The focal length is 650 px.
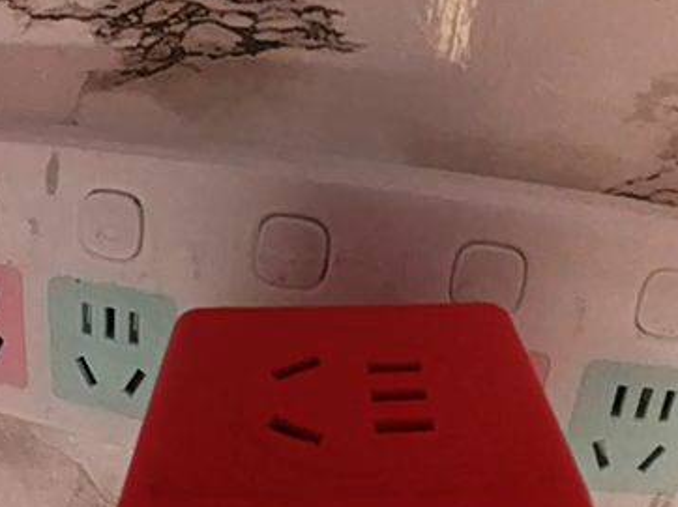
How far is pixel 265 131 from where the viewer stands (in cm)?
16.1

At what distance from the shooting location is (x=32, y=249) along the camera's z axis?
144mm

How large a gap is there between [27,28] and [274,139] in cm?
8.0

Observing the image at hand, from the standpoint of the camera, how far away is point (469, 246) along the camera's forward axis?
5.17 inches

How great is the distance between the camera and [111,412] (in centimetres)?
15.2

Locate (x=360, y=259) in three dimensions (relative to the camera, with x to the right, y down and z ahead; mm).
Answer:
(4, 1, 135)

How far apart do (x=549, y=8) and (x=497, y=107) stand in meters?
0.03

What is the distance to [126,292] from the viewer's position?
143mm

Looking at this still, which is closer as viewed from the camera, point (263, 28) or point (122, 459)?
point (263, 28)

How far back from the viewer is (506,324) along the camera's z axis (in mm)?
107

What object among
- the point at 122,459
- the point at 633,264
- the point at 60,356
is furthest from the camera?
the point at 122,459

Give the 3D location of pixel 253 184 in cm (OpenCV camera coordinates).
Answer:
(-1.8, -1.4, 13.4)

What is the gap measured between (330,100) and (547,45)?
2.19 inches

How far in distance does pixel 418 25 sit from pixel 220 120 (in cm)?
5.6

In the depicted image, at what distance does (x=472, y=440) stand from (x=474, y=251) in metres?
0.06

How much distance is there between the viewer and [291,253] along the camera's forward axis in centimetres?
13.6

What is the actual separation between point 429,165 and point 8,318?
114mm

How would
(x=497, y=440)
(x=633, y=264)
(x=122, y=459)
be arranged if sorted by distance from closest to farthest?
(x=497, y=440), (x=633, y=264), (x=122, y=459)

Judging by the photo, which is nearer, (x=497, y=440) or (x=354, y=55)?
(x=497, y=440)

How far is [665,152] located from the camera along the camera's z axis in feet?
0.49

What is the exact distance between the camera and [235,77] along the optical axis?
15.9cm

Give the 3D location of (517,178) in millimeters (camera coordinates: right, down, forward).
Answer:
(44, -18, 156)

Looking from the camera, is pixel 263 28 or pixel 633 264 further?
pixel 263 28
